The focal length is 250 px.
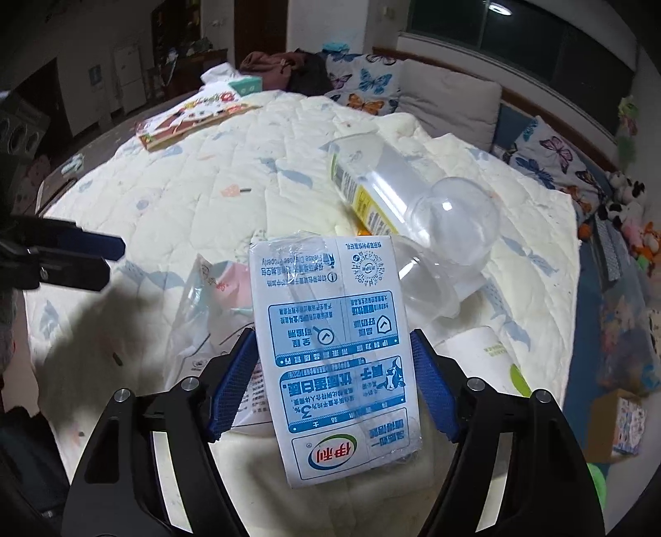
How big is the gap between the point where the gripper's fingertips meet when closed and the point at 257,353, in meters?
0.04

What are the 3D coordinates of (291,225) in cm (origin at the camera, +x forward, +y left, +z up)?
(23.4, 3.9, 3.8)

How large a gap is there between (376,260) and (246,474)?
14.4 centimetres

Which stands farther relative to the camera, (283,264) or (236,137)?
(236,137)

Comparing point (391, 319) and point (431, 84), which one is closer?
point (391, 319)

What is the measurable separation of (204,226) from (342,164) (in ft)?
0.48

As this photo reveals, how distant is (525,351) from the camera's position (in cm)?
16.5

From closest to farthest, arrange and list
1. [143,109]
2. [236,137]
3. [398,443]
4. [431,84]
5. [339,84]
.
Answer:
1. [398,443]
2. [236,137]
3. [431,84]
4. [339,84]
5. [143,109]

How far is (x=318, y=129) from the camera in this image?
38.5 centimetres

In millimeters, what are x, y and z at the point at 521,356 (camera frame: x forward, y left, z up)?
(162, -160, -76)

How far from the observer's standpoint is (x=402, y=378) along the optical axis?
96mm

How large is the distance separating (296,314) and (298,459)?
0.06 metres

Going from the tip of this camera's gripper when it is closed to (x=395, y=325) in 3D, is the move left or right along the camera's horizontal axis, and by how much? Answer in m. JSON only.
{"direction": "right", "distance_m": 0.025}

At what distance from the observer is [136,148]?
0.35 m

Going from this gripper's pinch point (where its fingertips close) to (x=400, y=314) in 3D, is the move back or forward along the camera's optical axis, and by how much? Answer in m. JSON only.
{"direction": "back", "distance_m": 0.025}

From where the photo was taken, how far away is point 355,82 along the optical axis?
1277 millimetres

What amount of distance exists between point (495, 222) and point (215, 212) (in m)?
0.25

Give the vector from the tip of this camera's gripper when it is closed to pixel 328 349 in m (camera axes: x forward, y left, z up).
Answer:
(-0.038, 0.003, 0.006)

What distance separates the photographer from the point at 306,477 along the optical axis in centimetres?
7.5

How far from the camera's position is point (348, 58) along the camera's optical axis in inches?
48.96

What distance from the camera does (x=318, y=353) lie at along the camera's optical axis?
89 millimetres

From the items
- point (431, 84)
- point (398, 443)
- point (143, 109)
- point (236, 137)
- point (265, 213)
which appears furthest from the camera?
point (143, 109)

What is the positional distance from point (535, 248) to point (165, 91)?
129.81 inches

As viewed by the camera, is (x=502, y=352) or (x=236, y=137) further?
(x=236, y=137)

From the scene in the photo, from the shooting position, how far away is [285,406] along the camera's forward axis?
0.08m

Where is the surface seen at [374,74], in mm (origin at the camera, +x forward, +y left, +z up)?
(1207, -252, 1162)

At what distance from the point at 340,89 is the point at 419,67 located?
52.8 centimetres
